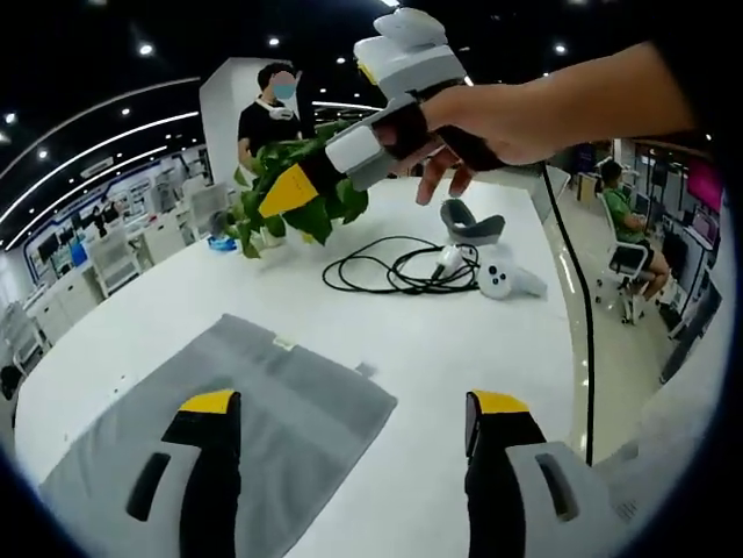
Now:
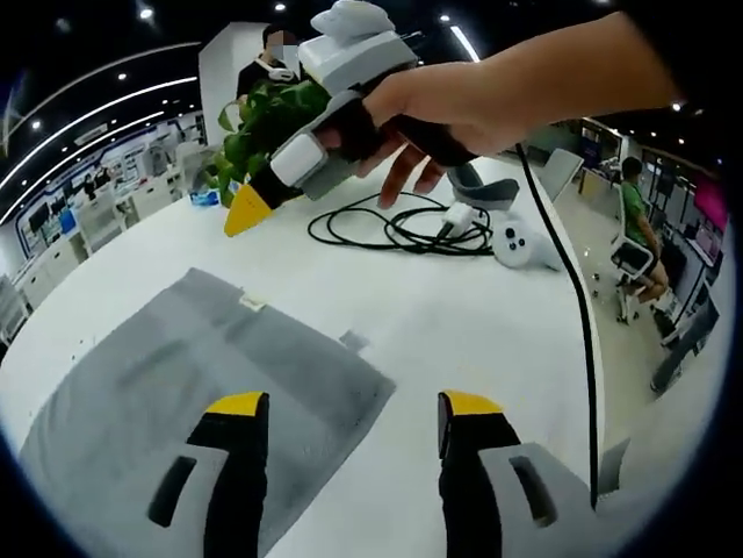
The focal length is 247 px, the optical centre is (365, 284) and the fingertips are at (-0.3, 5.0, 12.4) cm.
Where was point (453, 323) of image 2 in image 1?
[444, 351]
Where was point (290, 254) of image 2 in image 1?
[309, 299]
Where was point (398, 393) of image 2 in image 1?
[400, 408]
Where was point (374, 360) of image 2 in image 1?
[382, 383]
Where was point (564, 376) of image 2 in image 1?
[551, 392]
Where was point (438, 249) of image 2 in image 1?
[431, 289]
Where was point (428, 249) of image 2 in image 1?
[423, 290]
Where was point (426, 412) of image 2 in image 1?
[423, 426]
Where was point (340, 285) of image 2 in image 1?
[353, 326]
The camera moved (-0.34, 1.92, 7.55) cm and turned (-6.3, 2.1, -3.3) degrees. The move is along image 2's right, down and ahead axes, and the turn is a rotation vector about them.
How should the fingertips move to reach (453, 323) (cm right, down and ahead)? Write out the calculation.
In image 1: (444, 351)
Lens distortion: small
Without the rotation = (444, 351) rotated by (6.3, -2.1, 3.3) degrees = (429, 326)
Shift in x = 429 − 453 = -24 px
Pixels from centre = 429 − 365 = 64 px
Depth = (focal length × move right − pixels from centre × move ahead) ÷ shift = (247 × (-0.34) − 64 × 7.55) ÷ (-24) = (-83.98 − 483.2) ÷ (-24) = -567.18 ÷ (-24) = 23.6 cm
Right of the camera ≈ 8.9 cm
Down from the camera ≈ 3.9 cm
Offset = (right, down, depth) − fingertips = (8.9, 3.9, 23.6) − (-0.3, 5.0, 12.4) = (9.2, -1.1, 11.2) cm
Between the fingers? no
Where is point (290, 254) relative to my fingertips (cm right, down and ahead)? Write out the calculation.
In image 1: (309, 299)
Lens distortion: too large to triangulate
Estimated depth ≈ 34.5 cm
Right of the camera ≈ -10.8 cm
Down from the camera ≈ -4.4 cm
Offset = (right, down, depth) − fingertips = (-10.8, -4.4, 34.5) − (-0.3, 5.0, 12.4) = (-10.5, -9.4, 22.1) cm
Between the fingers? no
